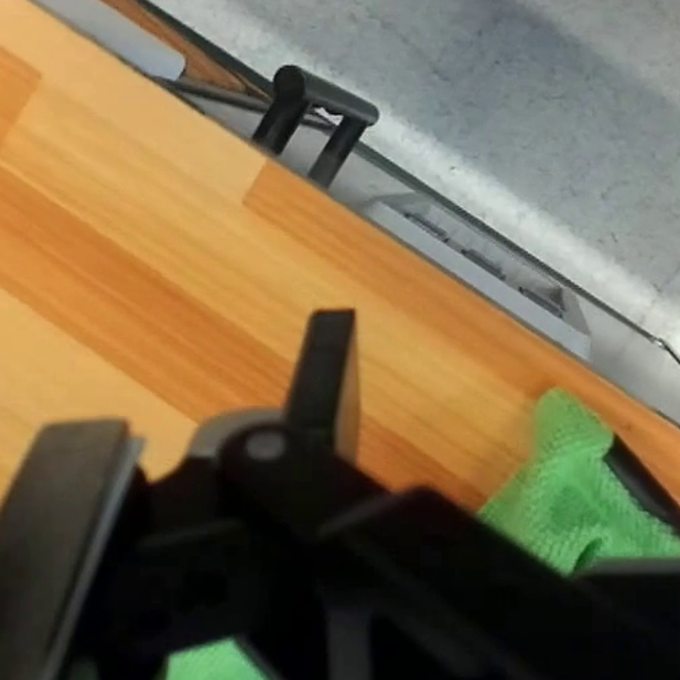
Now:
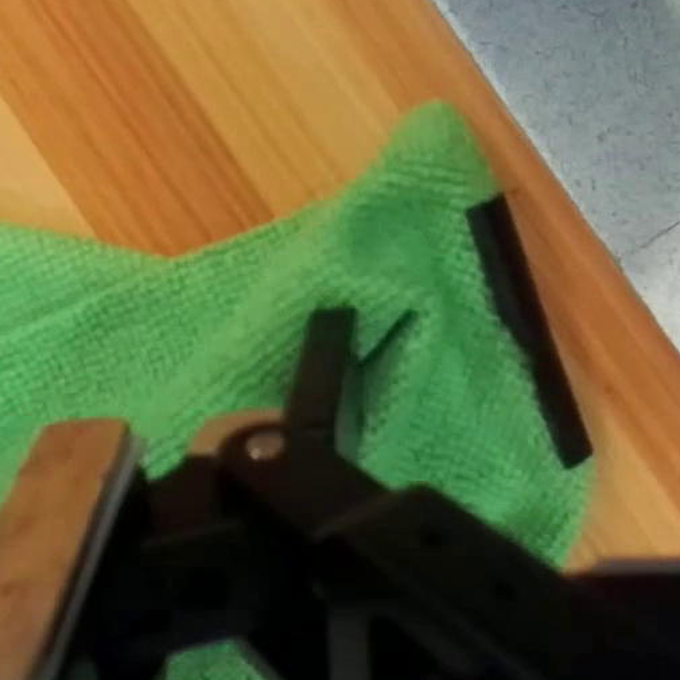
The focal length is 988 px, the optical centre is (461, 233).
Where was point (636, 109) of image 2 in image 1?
[623, 162]
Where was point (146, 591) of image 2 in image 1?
on the gripper
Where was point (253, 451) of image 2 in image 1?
on the gripper
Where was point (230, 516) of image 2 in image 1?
on the gripper
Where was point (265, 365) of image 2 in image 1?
hidden
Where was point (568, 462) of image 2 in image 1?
out of view
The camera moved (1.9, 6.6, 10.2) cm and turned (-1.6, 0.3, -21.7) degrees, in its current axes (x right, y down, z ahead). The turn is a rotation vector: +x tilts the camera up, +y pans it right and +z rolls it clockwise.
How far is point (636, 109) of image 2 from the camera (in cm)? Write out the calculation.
Same point in image 1: (623, 162)
Lens distortion: small
Corrected for the turn = (623, 162) rotated by (1.6, -0.3, 21.7) degrees = (638, 199)
Shift in y = 199 - 109 = 90 px
Pixels from centre = 199 - 233 = -34 px
Depth = (focal length × move down - pixels from centre × move ahead) / shift = (988 × 6.6 - (-34) × 10.2) / 90 = (6520.8 - (-346.8)) / 90 = 6867.6 / 90 = 76.3 cm
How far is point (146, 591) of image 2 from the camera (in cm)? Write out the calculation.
Same point in image 1: it moves with the camera, so can't triangulate
Estimated depth ≈ 10.8 cm
